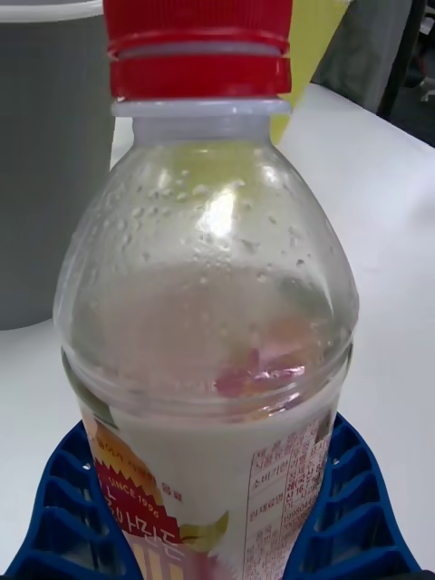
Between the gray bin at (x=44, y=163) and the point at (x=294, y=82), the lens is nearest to the gray bin at (x=44, y=163).
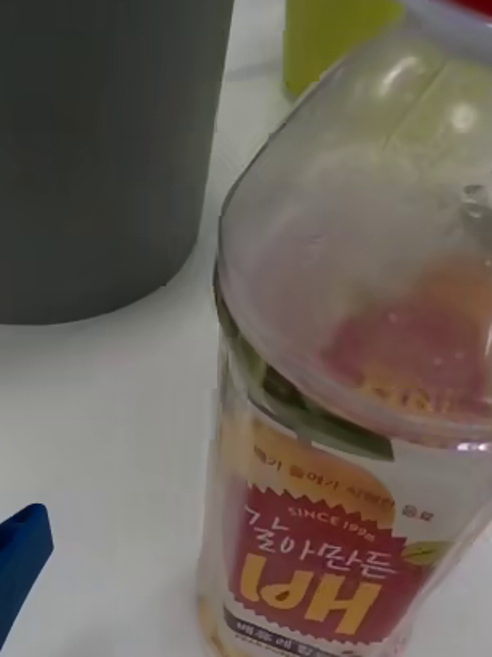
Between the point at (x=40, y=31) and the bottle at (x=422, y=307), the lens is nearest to the bottle at (x=422, y=307).
